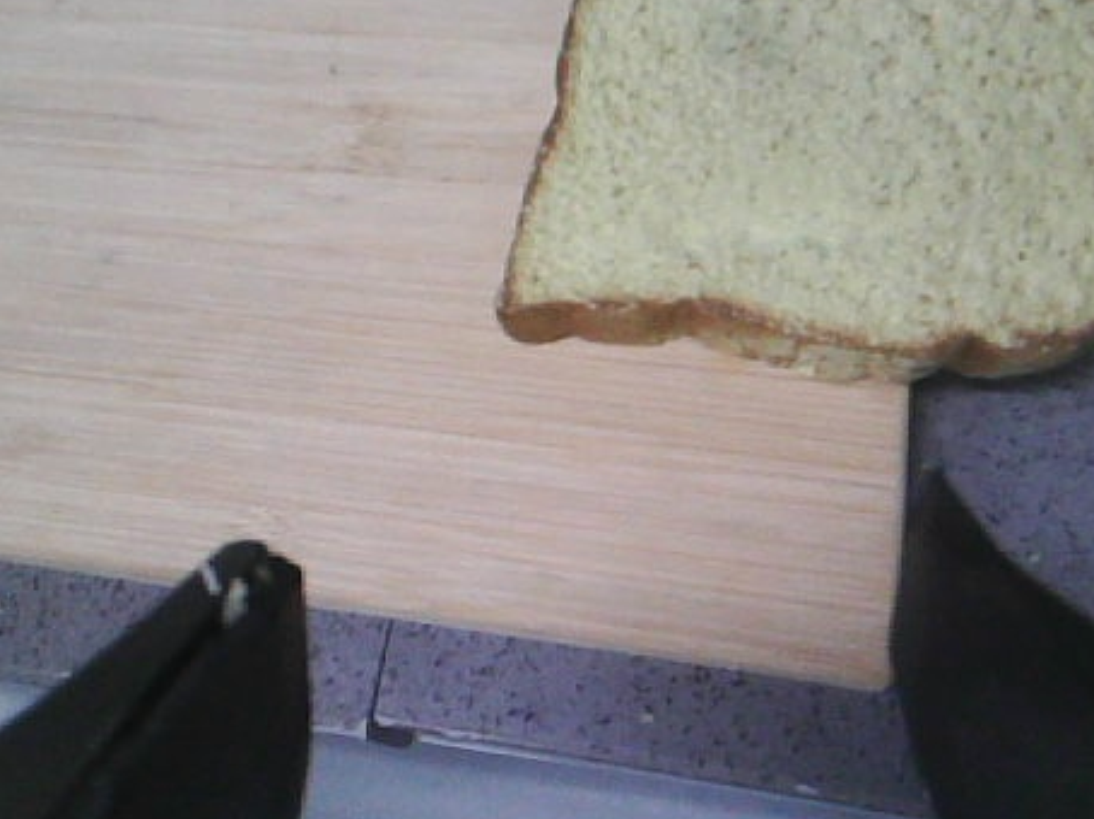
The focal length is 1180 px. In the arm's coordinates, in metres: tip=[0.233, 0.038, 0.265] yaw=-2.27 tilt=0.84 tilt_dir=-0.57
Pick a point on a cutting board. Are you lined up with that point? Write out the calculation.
Cutting board: pixel (160, 193)
Where the gripper would land if lowered straight down: (705, 770)
Error right in the picture ~ -0.136 m
Error up in the picture ~ 0.144 m
Picture right, in the arm's axes = (cos(yaw), sin(yaw)) = (cos(-2.27), sin(-2.27)) = (-0.644, -0.765)
Picture up, in the arm's axes = (-sin(yaw), cos(yaw)) = (0.765, -0.644)
Move = error right * picture right + error up * picture up = -0.136 * (-0.644, -0.765) + 0.144 * (0.765, -0.644) = (0.198, 0.011) m
New position = tip + move = (0.233, 0.038) + (0.198, 0.011) = (0.431, 0.049) m
Distance to move = sqrt(0.198**2 + 0.011**2) = 0.198 m
Lined up (within 0.02 m)? 0.198 >= 0.02, so no
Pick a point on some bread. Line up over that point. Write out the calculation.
Bread: pixel (842, 162)
Where the gripper would land if lowered straight down: (705, 770)
Error right in the picture ~ 0.041 m
Error up in the picture ~ 0.125 m
Picture right, in the arm's axes = (cos(yaw), sin(yaw)) = (cos(-2.27), sin(-2.27)) = (-0.644, -0.765)
Picture up, in the arm's axes = (-sin(yaw), cos(yaw)) = (0.765, -0.644)
Move = error right * picture right + error up * picture up = 0.041 * (-0.644, -0.765) + 0.125 * (0.765, -0.644) = (0.069, -0.112) m
New position = tip + move = (0.233, 0.038) + (0.069, -0.112) = (0.302, -0.074) m
Distance to move = sqrt(0.069**2 + (-0.112)**2) = 0.132 m
Lined up already (within 0.02 m)? 0.132 >= 0.02, so no
